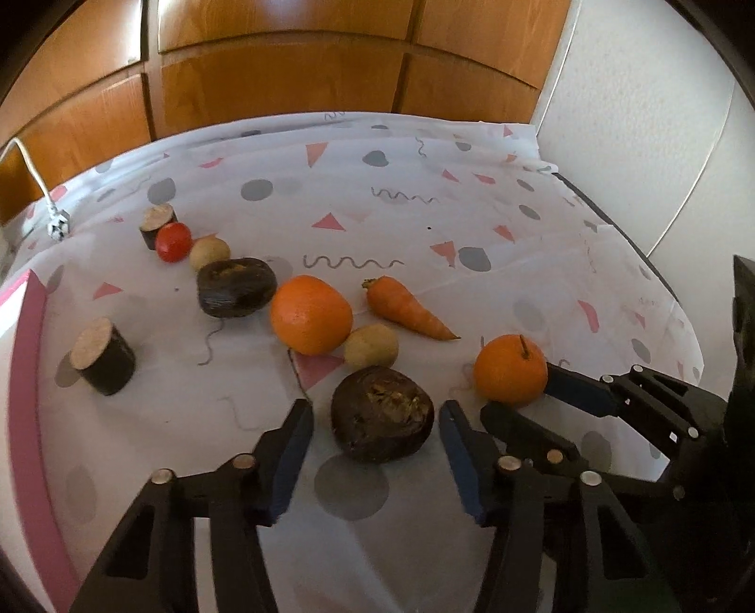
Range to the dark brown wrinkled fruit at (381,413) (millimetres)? 106 mm
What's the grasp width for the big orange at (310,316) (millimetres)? 39 mm
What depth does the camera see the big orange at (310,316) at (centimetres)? 12.5 cm
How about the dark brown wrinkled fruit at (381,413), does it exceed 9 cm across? no
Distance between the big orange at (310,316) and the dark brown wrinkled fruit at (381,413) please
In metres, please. 0.052 m
